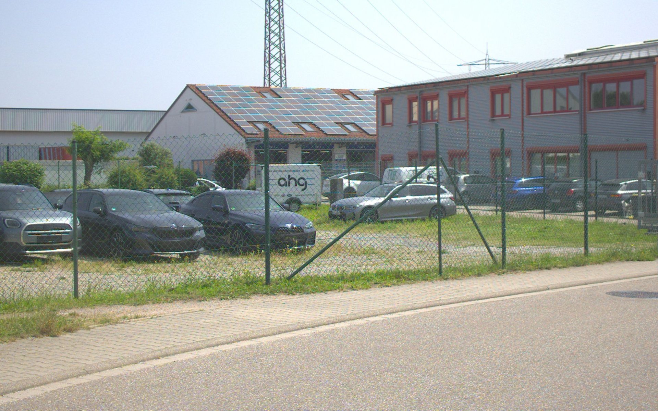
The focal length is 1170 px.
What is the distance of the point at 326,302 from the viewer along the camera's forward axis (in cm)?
1322

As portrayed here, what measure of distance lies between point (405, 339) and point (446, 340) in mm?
377

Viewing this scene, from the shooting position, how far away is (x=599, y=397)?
8339mm

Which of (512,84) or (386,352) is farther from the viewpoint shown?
(512,84)

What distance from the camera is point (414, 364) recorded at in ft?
31.3

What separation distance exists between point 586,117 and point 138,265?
121 feet

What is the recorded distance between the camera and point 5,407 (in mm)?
7550

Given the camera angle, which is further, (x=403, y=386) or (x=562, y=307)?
(x=562, y=307)

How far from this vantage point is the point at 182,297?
1328 centimetres

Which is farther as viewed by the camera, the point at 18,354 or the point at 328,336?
the point at 328,336

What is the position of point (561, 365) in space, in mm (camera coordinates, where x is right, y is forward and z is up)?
(1948, 9765, -1355)

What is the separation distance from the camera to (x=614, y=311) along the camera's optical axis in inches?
519

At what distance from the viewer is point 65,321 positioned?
10398 mm

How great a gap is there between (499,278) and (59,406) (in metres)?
9.62

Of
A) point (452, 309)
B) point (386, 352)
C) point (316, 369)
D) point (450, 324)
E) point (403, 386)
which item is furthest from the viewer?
point (452, 309)

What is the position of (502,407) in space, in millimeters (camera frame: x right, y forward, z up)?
(1188, 7924, -1381)

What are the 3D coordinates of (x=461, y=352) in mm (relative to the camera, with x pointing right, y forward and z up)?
(1168, 10155, -1302)

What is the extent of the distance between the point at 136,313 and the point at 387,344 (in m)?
3.00

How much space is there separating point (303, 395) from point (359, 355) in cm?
191

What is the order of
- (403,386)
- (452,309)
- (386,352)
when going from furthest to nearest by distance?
1. (452,309)
2. (386,352)
3. (403,386)

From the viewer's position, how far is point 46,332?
10.3 m

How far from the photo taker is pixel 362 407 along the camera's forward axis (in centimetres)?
788

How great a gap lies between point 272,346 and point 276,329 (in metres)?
0.65
